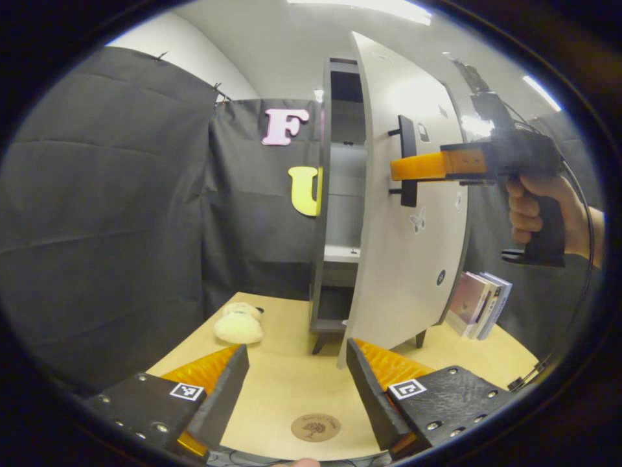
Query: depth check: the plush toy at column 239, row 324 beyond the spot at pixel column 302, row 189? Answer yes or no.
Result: No.
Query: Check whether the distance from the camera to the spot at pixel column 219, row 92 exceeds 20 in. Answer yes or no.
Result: Yes.
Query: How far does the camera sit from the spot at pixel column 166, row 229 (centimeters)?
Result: 79.8 cm.
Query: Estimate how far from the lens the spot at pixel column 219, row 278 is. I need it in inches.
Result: 41.3 in.
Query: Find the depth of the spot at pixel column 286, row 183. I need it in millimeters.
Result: 1053 mm.
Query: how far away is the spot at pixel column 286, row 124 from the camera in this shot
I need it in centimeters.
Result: 106.9 cm.
